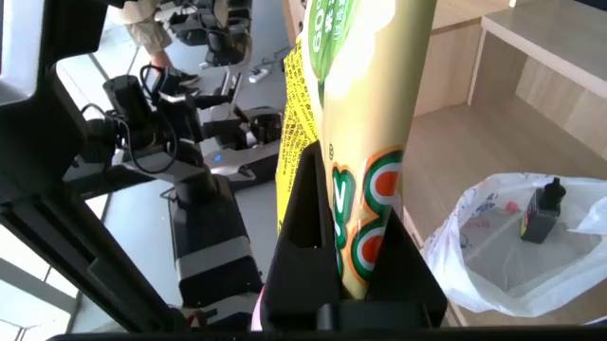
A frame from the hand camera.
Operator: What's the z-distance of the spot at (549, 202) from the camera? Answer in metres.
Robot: 0.542
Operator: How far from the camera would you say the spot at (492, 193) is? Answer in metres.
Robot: 0.619
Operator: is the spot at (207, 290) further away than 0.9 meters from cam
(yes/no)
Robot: No.
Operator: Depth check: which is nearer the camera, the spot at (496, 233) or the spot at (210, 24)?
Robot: spot at (496, 233)
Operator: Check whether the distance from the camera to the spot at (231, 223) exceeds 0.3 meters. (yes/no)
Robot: Yes.
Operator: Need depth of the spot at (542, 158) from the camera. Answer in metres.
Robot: 0.716
